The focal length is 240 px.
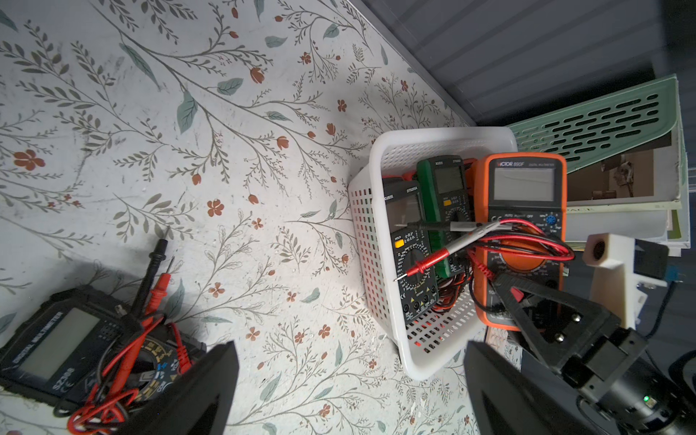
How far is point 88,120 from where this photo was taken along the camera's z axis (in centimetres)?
20.1

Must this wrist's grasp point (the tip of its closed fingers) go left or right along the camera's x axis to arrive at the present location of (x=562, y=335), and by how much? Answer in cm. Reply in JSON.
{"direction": "right", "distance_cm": 18.6}

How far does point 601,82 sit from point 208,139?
623 millimetres

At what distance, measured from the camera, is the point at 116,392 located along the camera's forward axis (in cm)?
17.5

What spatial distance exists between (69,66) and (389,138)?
0.28 metres

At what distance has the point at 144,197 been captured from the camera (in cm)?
22.1

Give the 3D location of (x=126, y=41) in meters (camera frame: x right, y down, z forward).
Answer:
(-0.196, -0.146, 0.216)

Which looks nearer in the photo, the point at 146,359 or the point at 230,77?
the point at 146,359

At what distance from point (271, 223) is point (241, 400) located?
0.595 feet

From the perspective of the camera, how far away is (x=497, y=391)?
7.7 cm

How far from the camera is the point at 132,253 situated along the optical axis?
0.22 metres

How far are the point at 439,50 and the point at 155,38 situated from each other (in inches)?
17.00

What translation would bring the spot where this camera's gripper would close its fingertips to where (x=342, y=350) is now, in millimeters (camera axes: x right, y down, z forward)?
(-7, 122, 242)

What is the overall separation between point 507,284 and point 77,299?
359 mm

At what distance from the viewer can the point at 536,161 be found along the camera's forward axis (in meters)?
0.27

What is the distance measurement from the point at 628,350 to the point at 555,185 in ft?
0.50

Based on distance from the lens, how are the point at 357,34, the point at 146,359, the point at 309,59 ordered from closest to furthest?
the point at 146,359, the point at 309,59, the point at 357,34

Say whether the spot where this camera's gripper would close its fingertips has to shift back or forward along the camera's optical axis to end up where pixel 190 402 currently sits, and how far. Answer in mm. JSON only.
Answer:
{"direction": "back", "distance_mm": 24}

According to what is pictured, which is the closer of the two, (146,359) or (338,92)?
(146,359)

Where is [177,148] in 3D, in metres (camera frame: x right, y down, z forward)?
(-0.164, -0.063, 0.235)

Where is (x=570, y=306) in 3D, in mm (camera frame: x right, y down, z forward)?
(194, 72, 212)

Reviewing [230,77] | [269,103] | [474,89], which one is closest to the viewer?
[230,77]

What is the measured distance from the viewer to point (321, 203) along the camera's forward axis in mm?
325

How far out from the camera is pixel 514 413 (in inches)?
2.77

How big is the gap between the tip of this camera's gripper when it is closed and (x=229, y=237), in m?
0.21

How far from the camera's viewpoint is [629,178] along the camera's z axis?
358 millimetres

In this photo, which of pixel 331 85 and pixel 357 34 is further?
pixel 357 34
